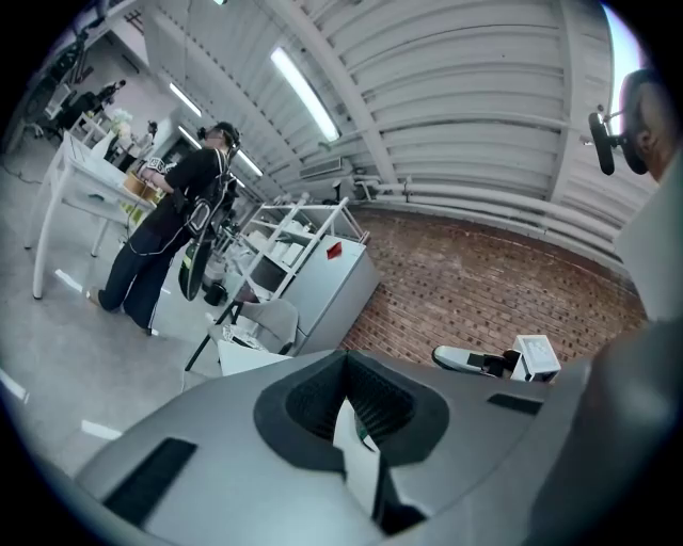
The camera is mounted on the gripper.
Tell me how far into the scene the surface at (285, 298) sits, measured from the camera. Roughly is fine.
I'd estimate 1.5m.

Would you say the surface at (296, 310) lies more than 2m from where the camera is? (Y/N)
N

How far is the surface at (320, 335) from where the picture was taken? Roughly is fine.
1.3m.

